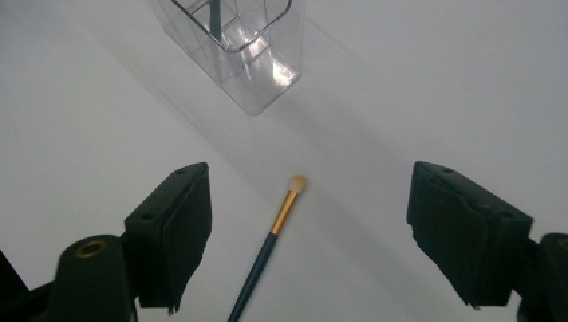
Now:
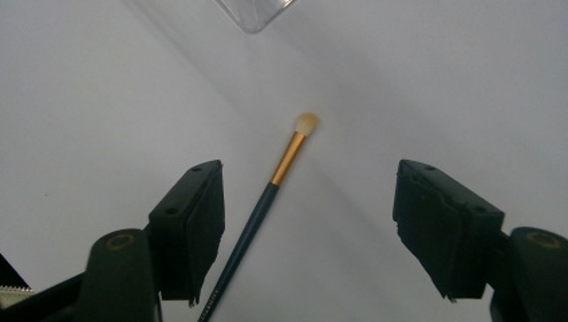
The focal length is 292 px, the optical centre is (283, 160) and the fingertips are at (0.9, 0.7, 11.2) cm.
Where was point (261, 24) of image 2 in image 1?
[261, 108]
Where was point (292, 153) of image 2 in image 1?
[288, 208]
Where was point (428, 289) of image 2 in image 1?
out of view
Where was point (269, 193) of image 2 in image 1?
[270, 242]
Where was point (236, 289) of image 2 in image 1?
out of view
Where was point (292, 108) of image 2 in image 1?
[286, 172]
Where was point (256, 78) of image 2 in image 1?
[257, 149]
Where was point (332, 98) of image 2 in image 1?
[319, 162]
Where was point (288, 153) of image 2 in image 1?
[284, 208]
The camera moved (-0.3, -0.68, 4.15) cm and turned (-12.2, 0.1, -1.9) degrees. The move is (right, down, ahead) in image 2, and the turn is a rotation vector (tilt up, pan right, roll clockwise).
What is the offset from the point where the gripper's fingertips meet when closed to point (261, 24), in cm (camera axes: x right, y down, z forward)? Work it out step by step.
Same point in image 1: (261, 108)
Lens distortion: small, but the point shifts too little to triangulate reliably
Depth by eye ≈ 18.4 cm
Right of the camera = (x − centre x) × depth ÷ focal length = (261 − 283) × 18.4 ÷ 292 = -1.4 cm
Down from the camera = (y − centre y) × depth ÷ focal length = (24 − 160) × 18.4 ÷ 292 = -8.6 cm
From the fingertips = (right, down, depth) − fingertips = (-1.4, -8.6, 18.4) − (0.9, 0.7, 11.2) = (-2.3, -9.3, 7.2) cm
If I closed now, would that point be between the fingertips? no
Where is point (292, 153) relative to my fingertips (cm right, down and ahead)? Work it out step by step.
Same point in image 1: (288, 208)
Lens distortion: small
With the camera's turn undone = (288, 208) rotated by (12.2, -0.1, 1.9) degrees = (287, 146)
Parallax in y = 146 − 153 = -7 px, too small to triangulate
Depth by eye ≈ 17.6 cm
Right of the camera = (x − centre x) × depth ÷ focal length = (292 − 283) × 17.6 ÷ 292 = 0.5 cm
Down from the camera = (y − centre y) × depth ÷ focal length = (153 − 160) × 17.6 ÷ 292 = -0.4 cm
From the fingertips = (right, down, depth) − fingertips = (0.5, -0.4, 17.6) − (0.9, 0.7, 11.2) = (-0.4, -1.1, 6.4) cm
If I closed now, would that point be between the fingertips? no
